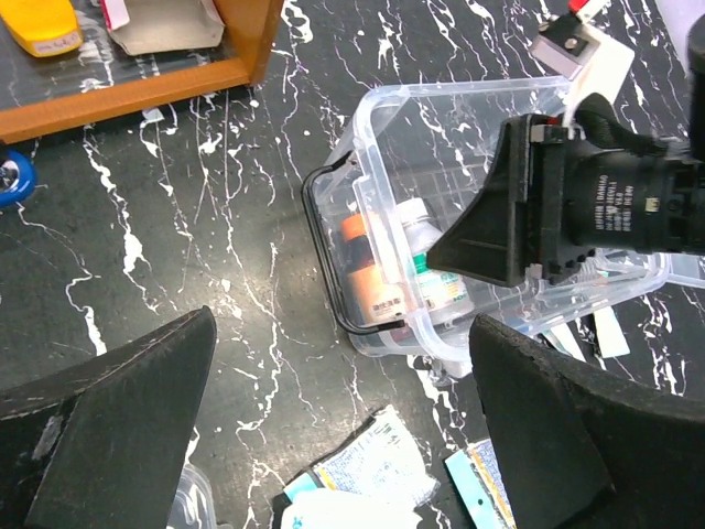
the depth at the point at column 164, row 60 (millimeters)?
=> About 334 mm
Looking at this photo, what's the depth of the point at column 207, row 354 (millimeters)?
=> About 142 mm
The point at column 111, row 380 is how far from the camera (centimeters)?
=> About 8.6 cm
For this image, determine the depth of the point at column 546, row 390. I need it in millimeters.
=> About 90 mm
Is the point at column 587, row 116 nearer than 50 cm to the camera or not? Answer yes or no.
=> Yes
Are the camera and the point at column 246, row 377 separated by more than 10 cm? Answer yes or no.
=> Yes
